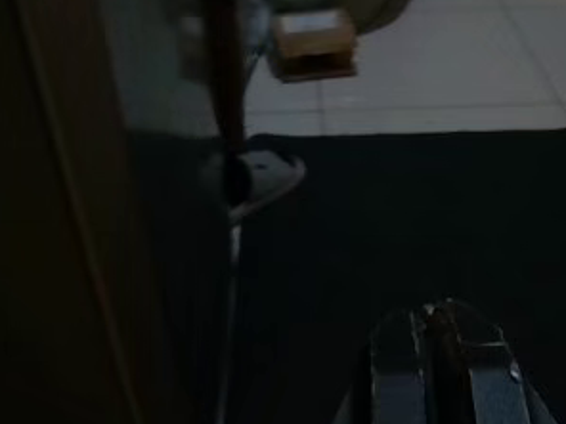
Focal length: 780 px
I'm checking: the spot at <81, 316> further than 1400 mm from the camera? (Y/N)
N
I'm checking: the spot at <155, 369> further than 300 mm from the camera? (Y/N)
Y
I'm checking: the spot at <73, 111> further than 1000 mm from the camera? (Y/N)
N
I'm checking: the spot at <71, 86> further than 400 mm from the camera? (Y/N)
Y
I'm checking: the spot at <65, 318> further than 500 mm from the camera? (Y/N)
Y
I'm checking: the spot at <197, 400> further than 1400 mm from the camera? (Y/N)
N
